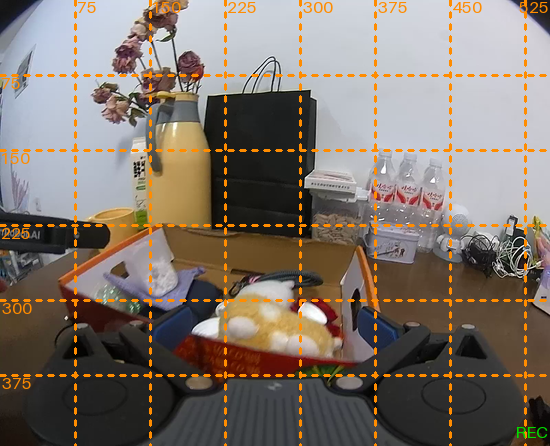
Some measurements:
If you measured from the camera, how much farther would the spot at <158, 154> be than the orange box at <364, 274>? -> Approximately 11 cm.
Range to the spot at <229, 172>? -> Approximately 55 cm.
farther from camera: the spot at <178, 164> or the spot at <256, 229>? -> The spot at <256, 229>.
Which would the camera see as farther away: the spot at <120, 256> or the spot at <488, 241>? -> The spot at <488, 241>.
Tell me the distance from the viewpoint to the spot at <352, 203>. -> Approximately 47 cm.
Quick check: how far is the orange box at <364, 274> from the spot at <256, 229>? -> Approximately 33 cm.
